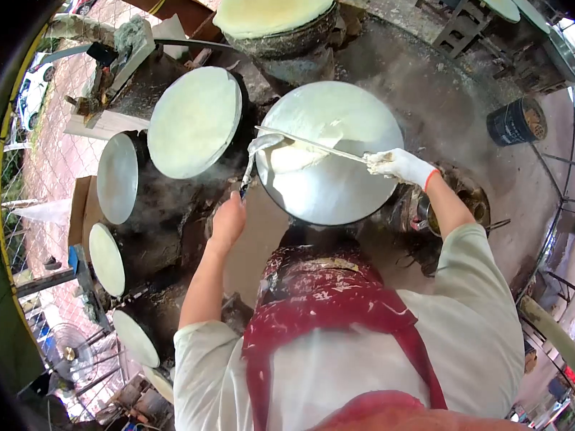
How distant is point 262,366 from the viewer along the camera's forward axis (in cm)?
20.7

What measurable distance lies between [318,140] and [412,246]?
18.30 inches

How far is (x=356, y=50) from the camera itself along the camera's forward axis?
117.2cm

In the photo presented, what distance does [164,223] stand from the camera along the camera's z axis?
1069 mm

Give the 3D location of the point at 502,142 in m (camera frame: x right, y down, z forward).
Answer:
(1.409, -0.535, 0.876)

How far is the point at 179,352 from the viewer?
0.28 meters

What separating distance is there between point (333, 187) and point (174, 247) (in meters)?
1.07

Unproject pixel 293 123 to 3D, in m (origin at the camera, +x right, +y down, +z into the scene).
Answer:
(0.013, -0.244, 0.550)

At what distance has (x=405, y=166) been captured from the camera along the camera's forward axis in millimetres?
412

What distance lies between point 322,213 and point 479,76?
1.84m

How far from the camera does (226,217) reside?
45.3cm

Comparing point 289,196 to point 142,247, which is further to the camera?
point 142,247

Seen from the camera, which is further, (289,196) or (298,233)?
(298,233)

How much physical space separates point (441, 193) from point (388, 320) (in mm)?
282

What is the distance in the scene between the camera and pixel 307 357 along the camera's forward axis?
207 mm

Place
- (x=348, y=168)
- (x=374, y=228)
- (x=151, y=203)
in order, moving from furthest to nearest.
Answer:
(x=374, y=228), (x=151, y=203), (x=348, y=168)

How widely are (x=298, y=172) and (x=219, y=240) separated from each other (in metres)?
0.27

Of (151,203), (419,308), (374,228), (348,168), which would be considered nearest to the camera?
(419,308)

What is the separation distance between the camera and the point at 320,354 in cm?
20.7

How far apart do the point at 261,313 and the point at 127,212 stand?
70.0cm

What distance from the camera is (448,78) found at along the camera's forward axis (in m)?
1.06

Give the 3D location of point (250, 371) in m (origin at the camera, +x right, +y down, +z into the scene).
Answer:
(-0.046, 0.176, 0.203)
